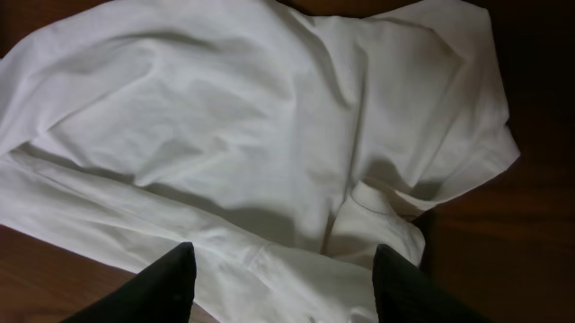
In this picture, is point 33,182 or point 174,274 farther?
point 33,182

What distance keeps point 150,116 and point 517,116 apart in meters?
0.31

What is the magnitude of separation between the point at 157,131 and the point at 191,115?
0.04 metres

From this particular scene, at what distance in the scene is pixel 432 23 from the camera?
0.22 m

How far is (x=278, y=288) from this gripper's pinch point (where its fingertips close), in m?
0.16

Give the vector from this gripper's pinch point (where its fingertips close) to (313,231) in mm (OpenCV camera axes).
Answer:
(25, 28, 159)

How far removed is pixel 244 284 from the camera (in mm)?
268

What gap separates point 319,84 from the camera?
245 millimetres

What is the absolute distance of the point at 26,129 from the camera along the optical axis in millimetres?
312

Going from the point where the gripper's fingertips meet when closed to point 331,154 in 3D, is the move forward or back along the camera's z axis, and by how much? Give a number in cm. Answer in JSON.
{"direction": "forward", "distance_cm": 15.2}

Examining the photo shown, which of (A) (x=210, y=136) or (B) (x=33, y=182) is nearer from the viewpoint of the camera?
(A) (x=210, y=136)

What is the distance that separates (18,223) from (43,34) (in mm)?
208

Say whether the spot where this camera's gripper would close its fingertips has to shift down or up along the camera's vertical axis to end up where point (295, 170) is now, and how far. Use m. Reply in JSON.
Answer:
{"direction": "up", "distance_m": 0.026}

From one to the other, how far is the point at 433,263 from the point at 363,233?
60 mm

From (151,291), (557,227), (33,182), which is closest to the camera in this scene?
(151,291)

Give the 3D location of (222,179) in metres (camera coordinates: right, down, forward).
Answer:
(-0.057, 0.018, 0.269)

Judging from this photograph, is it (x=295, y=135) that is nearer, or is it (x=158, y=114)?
(x=295, y=135)

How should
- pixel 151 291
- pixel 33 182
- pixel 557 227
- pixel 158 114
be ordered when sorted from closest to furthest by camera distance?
1. pixel 151 291
2. pixel 557 227
3. pixel 158 114
4. pixel 33 182

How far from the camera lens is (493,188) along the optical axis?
0.732 feet

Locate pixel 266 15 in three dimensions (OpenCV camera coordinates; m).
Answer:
(-0.016, -0.125, 0.251)

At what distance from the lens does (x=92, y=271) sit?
30.5 centimetres

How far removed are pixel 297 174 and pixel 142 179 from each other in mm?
155

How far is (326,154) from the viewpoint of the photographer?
0.812 ft

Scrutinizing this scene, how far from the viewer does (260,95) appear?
25.7 centimetres

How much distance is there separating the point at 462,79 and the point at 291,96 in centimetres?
13.4

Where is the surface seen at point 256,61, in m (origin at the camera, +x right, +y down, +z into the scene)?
(-0.025, -0.087, 0.255)

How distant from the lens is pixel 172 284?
76 millimetres
